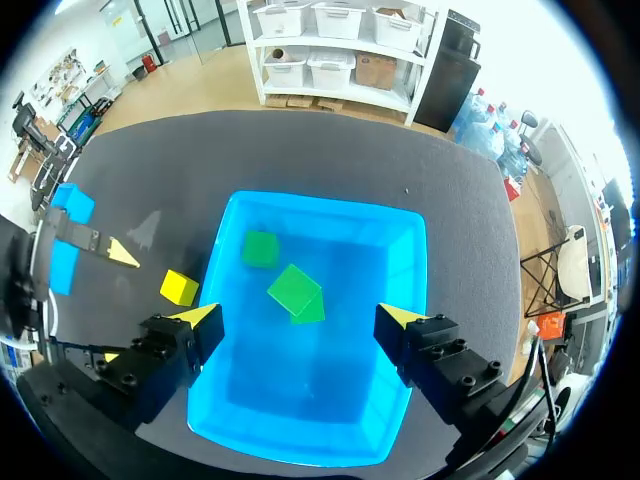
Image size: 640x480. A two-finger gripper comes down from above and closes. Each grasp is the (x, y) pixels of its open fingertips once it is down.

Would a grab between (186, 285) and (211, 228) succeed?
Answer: No

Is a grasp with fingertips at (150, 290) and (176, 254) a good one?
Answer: No

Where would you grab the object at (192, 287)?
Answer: [[164, 274], [209, 305]]

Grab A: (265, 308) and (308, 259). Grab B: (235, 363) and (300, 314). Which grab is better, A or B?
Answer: A

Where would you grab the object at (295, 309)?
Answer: [[275, 273], [321, 312]]

